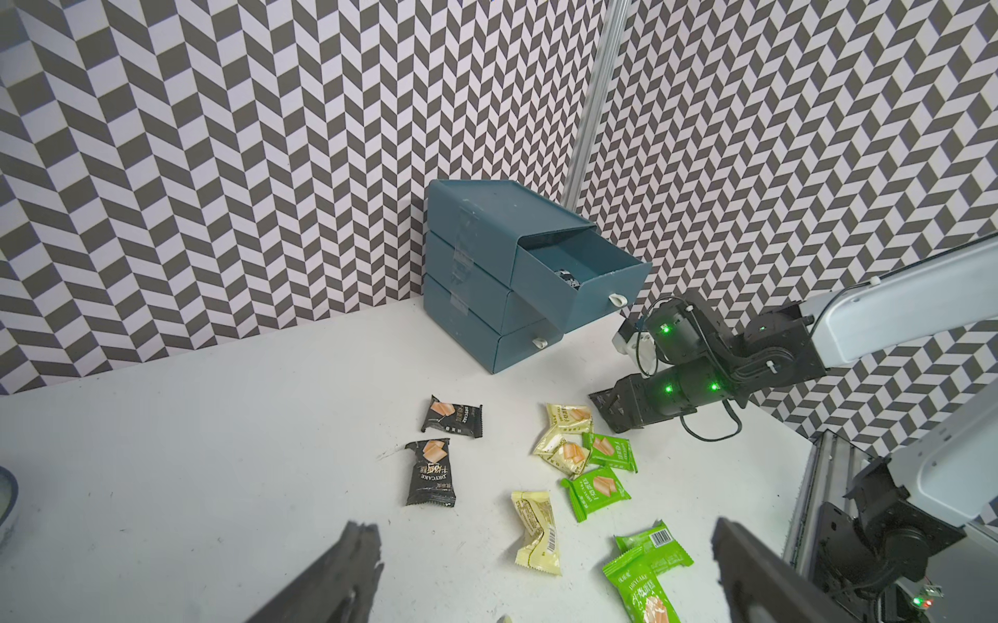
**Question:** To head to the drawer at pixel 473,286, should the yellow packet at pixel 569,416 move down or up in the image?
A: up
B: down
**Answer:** A: up

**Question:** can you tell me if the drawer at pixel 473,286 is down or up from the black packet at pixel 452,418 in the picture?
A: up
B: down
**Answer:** A: up

